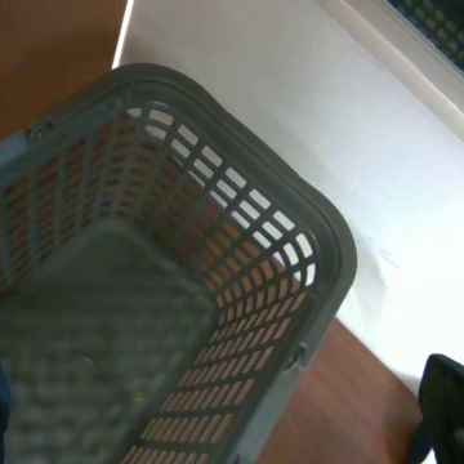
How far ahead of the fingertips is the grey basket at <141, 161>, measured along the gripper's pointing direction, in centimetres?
Roughly 42.5 centimetres.
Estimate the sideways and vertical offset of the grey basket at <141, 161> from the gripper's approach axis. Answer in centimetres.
9.4 centimetres left, 7.4 centimetres down.
